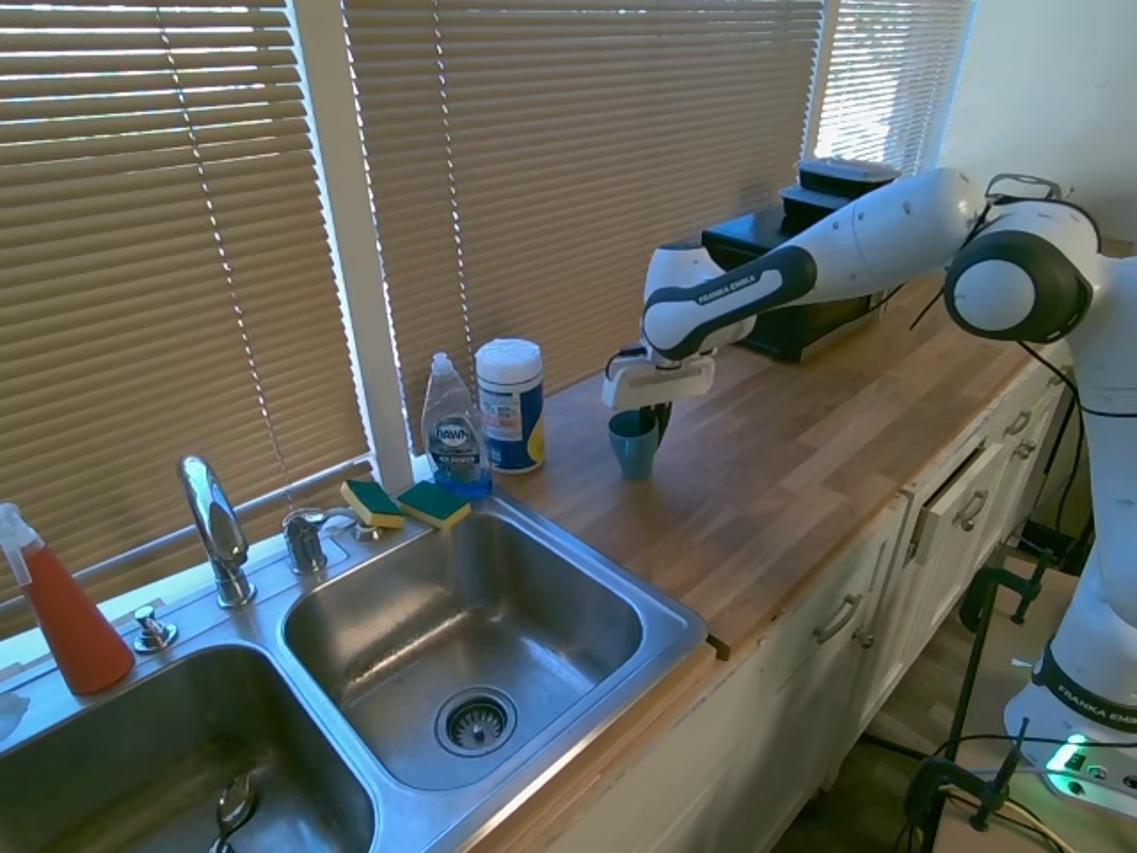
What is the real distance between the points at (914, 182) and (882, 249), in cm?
7.3
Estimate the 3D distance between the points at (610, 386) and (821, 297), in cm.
36.1
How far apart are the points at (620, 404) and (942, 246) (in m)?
0.504
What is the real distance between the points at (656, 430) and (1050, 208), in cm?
62.9
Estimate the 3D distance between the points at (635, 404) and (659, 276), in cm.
20.6
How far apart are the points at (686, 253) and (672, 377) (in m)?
0.210
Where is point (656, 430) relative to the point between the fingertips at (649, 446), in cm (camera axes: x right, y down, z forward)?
0.9, -2.7, -2.1
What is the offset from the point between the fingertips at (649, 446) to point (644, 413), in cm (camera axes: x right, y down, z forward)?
-1.4, -5.6, -4.5
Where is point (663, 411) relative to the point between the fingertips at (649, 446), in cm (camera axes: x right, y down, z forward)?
1.9, -5.9, -4.0
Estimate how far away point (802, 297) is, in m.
0.838
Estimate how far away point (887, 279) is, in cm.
80.0
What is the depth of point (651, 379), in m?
1.123
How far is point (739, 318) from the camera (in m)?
0.881
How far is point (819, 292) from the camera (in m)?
0.831
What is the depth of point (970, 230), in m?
0.729
